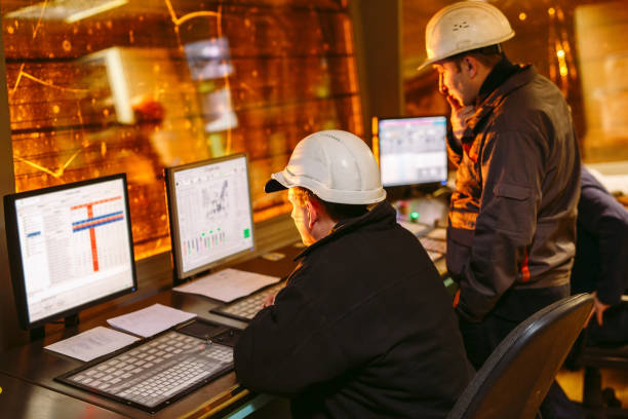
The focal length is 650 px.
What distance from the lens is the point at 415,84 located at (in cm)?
424

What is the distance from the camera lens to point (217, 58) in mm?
2990

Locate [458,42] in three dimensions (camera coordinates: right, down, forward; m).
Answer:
(0.50, -0.57, 2.23)

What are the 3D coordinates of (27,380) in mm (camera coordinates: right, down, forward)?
(-771, 459, 1748)

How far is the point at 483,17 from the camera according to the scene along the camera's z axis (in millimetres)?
2248

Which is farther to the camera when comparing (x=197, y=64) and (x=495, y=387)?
(x=197, y=64)

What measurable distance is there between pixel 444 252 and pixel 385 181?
0.86 metres

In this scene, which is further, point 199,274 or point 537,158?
point 199,274

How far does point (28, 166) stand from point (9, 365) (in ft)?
2.35

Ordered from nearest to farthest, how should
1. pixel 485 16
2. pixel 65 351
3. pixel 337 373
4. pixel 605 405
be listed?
pixel 337 373 < pixel 65 351 < pixel 485 16 < pixel 605 405

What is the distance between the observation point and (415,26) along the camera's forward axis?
4.15 metres

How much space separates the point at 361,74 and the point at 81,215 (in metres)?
2.45

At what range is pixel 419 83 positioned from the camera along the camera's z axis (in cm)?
425

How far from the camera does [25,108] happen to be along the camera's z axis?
2.23m

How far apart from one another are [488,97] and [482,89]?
45mm

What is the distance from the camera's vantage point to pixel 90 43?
2.44m

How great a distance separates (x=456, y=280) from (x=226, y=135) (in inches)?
51.6

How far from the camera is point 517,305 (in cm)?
229

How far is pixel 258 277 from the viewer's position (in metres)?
2.54

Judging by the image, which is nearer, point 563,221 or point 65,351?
point 65,351

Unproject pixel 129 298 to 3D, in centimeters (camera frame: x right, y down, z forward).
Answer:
(-71, 34, 252)

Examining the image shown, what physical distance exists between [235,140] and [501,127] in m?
1.41

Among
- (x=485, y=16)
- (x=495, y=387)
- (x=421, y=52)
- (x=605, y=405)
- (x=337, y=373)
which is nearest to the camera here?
(x=495, y=387)
